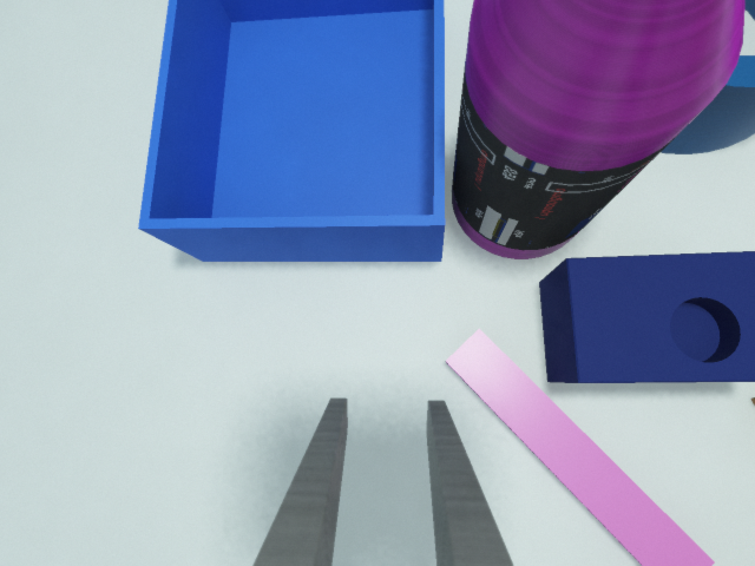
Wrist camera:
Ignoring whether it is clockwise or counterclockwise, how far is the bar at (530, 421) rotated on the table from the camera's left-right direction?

47°

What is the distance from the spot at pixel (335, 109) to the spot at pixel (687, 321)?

17 centimetres

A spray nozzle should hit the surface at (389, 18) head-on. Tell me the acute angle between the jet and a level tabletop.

88°

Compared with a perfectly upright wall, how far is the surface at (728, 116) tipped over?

0°

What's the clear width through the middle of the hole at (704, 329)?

2 centimetres

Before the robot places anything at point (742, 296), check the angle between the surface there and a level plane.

0°

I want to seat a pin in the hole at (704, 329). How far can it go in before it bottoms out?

1 centimetre

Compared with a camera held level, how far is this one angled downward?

77°

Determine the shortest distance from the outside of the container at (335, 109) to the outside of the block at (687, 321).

4 centimetres

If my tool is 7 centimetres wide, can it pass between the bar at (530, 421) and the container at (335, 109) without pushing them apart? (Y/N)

N

